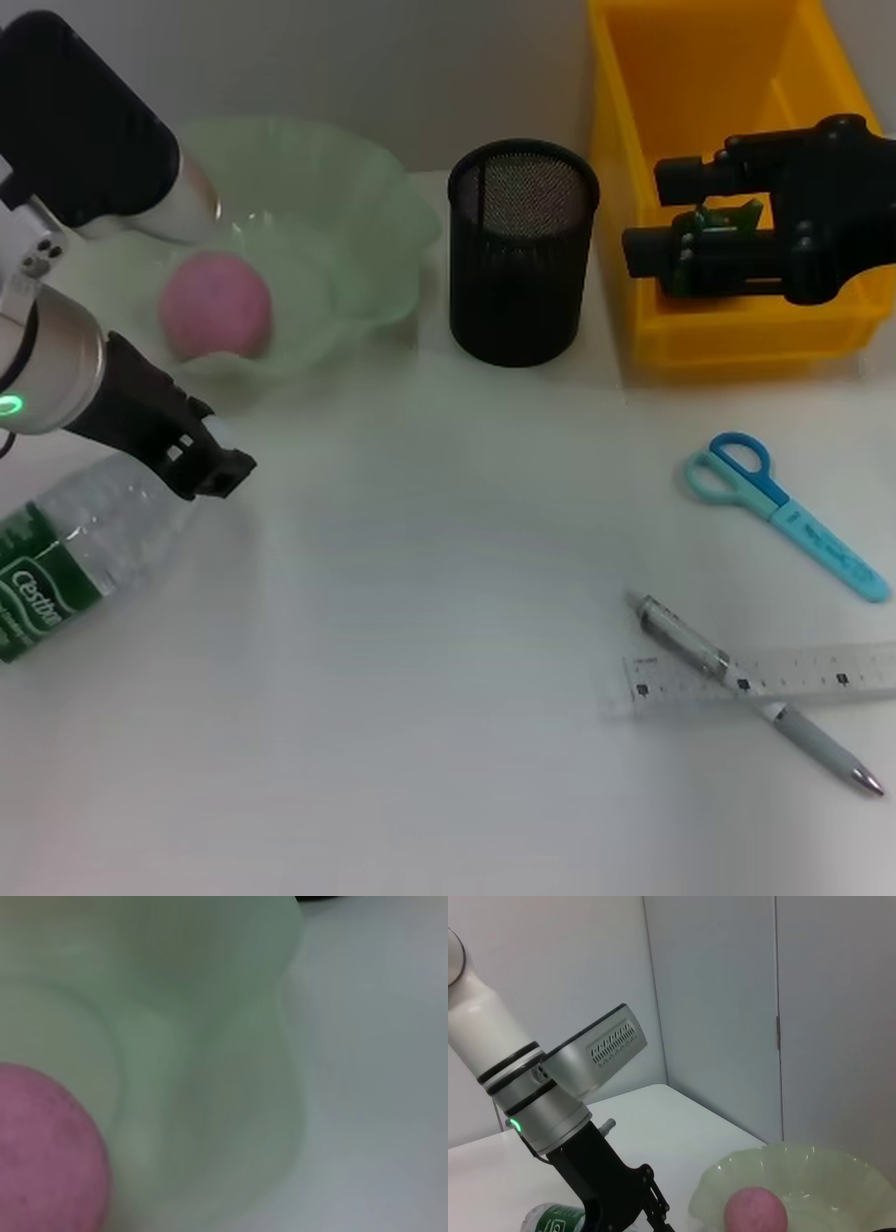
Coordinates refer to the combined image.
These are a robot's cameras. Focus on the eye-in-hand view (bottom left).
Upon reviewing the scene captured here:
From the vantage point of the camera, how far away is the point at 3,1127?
0.697ft

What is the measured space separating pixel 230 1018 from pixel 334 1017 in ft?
0.162

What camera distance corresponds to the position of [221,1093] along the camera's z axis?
0.247m

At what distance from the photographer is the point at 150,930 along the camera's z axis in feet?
0.924

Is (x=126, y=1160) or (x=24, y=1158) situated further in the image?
(x=126, y=1160)

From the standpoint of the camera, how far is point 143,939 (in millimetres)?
286

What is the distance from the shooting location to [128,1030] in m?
0.283

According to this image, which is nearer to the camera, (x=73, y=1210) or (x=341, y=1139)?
(x=73, y=1210)

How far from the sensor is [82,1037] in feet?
0.930

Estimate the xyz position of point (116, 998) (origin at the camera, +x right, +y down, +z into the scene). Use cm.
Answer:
(-3.9, -2.3, 28.8)

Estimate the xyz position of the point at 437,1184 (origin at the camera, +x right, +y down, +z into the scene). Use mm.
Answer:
(65, 36, 254)

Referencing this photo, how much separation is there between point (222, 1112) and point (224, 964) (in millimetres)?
48

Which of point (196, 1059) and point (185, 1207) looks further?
point (196, 1059)

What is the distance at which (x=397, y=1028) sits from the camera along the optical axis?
277mm

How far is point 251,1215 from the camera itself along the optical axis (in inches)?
10.06

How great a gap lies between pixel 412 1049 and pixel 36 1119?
0.417ft

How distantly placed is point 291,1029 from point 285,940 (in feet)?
0.177
